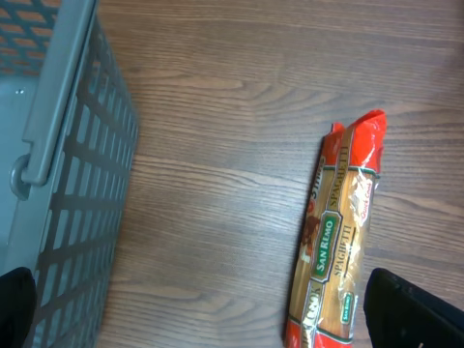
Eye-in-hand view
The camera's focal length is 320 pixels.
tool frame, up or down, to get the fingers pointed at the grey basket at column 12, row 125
down

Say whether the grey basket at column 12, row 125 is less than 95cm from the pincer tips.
yes

